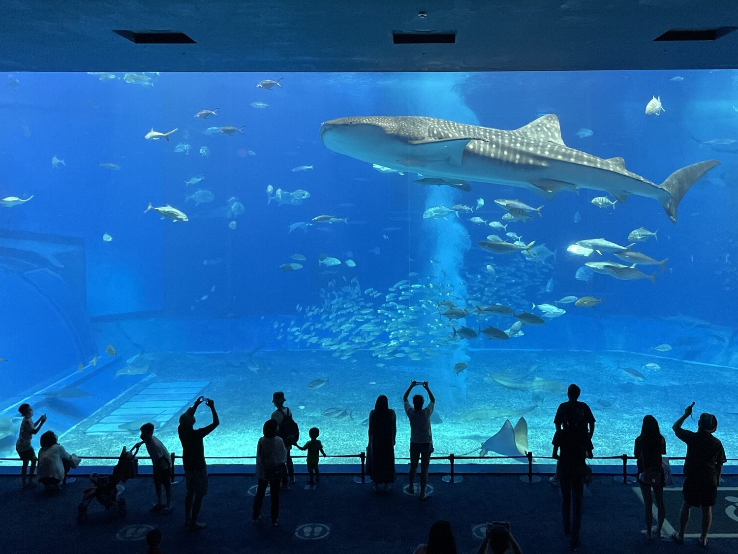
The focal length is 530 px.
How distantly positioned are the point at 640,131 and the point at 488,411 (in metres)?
33.6

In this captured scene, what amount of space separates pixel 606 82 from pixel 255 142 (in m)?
35.2

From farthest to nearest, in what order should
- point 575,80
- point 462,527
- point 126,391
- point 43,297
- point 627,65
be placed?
point 575,80, point 43,297, point 126,391, point 627,65, point 462,527

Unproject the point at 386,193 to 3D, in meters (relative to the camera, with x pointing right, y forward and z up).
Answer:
(1.91, 54.27, 8.58)

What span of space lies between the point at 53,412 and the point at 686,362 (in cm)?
2455

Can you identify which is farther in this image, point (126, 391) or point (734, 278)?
point (734, 278)

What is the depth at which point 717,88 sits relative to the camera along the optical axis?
105ft

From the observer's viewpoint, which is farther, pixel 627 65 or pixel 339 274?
pixel 339 274

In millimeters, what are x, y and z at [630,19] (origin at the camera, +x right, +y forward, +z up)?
(2124, 4094, 2086)

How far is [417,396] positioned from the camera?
4.97 metres

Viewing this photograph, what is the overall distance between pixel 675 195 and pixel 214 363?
2238cm

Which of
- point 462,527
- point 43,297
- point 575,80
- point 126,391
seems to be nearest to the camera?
point 462,527

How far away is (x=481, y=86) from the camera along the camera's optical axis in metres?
28.1

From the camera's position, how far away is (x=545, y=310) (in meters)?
11.2

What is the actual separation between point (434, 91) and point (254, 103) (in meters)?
15.8

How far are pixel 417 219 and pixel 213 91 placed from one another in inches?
880

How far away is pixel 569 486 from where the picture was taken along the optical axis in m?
4.00

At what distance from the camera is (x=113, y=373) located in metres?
24.4

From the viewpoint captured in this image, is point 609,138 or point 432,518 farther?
point 609,138

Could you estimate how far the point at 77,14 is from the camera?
170 inches

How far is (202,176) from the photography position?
2118 centimetres

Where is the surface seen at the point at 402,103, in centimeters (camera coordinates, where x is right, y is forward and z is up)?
(207, 3177, 1048)

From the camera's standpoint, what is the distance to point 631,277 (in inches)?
367
